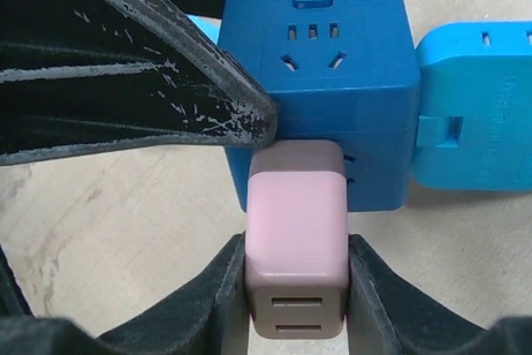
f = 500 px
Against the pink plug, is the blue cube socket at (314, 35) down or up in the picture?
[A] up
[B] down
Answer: [A] up
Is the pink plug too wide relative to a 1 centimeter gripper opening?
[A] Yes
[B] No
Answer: [A] Yes
